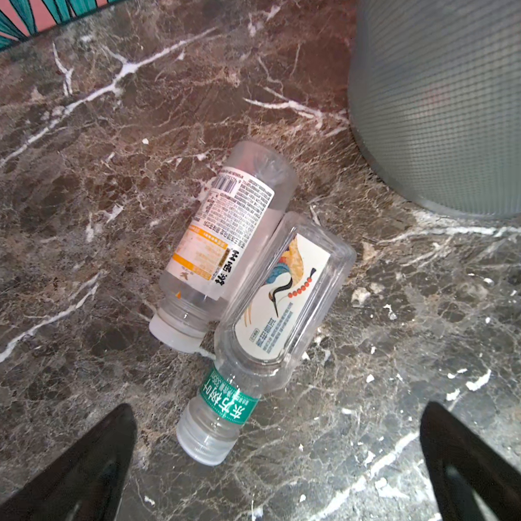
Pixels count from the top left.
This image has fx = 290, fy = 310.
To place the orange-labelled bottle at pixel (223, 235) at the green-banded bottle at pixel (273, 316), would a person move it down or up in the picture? Down
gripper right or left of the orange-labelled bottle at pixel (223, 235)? Right
